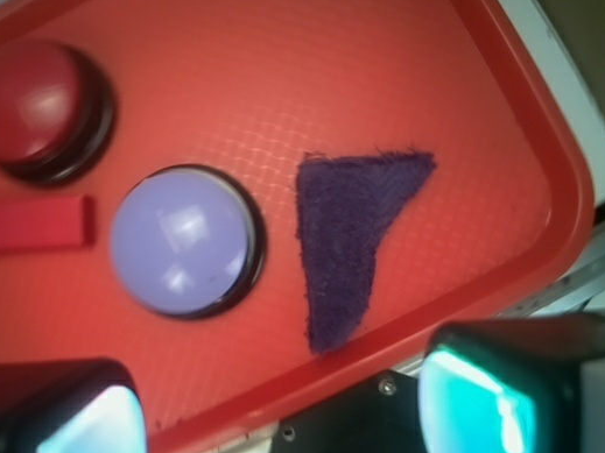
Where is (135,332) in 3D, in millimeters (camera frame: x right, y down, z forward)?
(-96, 61, 213)

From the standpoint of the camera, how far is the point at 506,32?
0.221m

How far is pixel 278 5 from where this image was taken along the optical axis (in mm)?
236

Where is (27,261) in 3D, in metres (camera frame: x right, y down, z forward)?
(-0.164, 0.020, 0.214)

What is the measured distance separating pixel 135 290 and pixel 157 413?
78 mm

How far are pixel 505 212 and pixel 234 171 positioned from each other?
0.524ft

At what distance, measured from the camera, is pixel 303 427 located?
0.199 metres

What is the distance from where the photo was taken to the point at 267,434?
0.207 meters

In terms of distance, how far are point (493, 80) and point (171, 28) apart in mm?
199

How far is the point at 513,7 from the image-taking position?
9.64 inches

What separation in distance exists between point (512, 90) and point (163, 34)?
21.2 centimetres

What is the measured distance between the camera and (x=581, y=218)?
211mm

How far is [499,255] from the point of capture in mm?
224

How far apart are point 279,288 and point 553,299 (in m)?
0.160

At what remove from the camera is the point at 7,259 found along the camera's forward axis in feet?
0.702

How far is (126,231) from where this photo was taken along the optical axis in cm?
19.0

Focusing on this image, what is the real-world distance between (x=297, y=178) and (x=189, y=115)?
0.247ft

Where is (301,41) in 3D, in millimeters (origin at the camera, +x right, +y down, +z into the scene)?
(-1, -112, 234)
